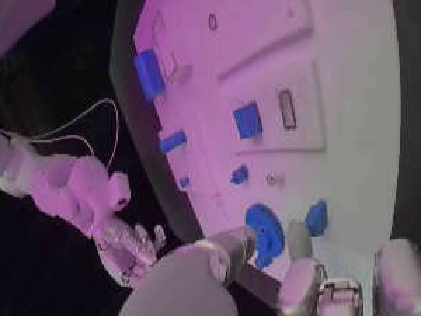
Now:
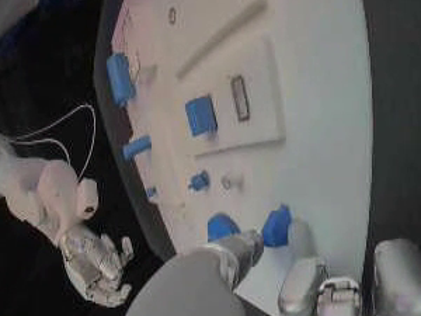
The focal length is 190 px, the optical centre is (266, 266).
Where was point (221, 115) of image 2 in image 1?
[266, 121]
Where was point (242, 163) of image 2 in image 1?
[284, 163]
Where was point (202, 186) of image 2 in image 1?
[243, 180]
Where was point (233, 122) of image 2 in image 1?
[279, 129]
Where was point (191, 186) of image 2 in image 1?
[232, 179]
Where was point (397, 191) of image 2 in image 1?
[417, 196]
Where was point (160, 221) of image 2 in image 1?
[190, 209]
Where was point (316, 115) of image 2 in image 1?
[353, 131]
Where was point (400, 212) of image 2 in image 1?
[419, 212]
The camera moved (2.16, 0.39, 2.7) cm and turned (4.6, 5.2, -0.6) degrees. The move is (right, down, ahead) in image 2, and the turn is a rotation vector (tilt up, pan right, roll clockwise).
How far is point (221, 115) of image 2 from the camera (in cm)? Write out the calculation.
Same point in image 1: (266, 121)
Lens distortion: too large to triangulate
Estimated depth ≈ 12.2 cm
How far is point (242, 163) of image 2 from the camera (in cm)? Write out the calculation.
Same point in image 1: (284, 163)
Lens distortion: too large to triangulate
Estimated depth ≈ 14.4 cm
